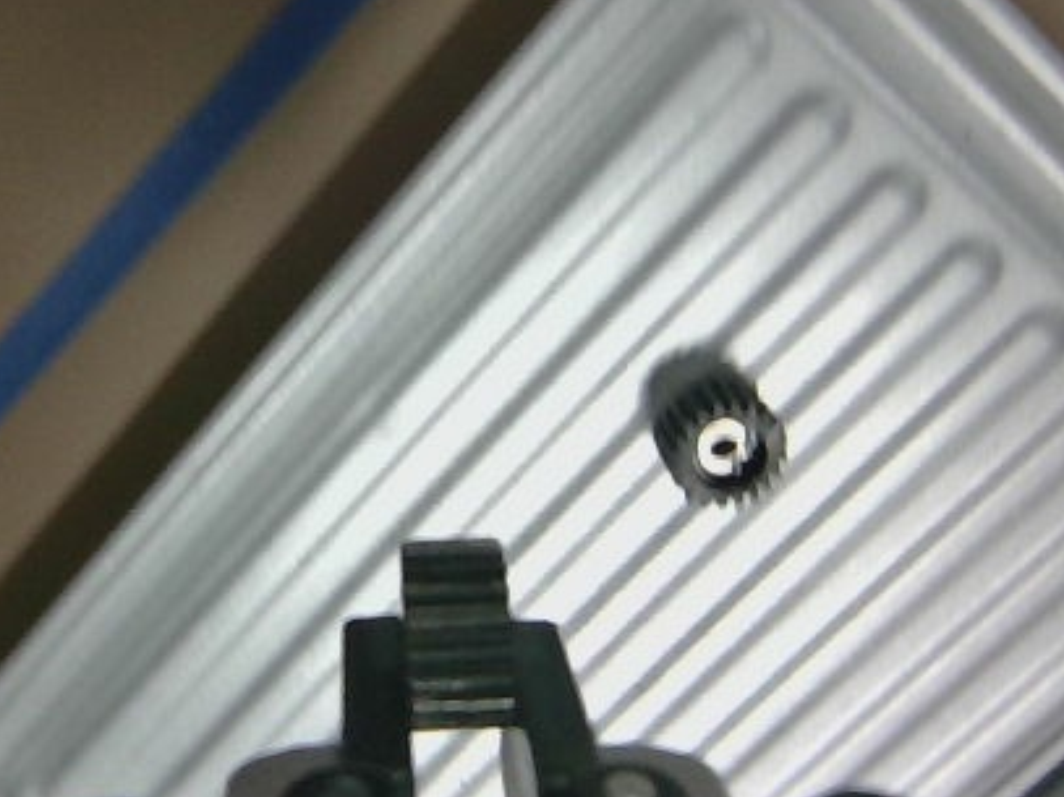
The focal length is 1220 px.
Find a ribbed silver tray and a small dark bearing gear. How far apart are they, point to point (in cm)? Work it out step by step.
Ribbed silver tray: at (782, 142), depth ≈ 22.4 cm
Small dark bearing gear: at (717, 440), depth ≈ 24.0 cm
Difference in the image plane ≈ 5.8 cm
Depth difference = 24.0 - 22.4 = 1.6 cm
Total distance = sqrt(difference in the image plane^2 + depth difference^2) = sqrt(5.8^2 + 1.6^2) = 6.0 cm
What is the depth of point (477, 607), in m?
0.147
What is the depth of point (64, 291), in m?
0.237
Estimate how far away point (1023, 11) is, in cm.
22.1
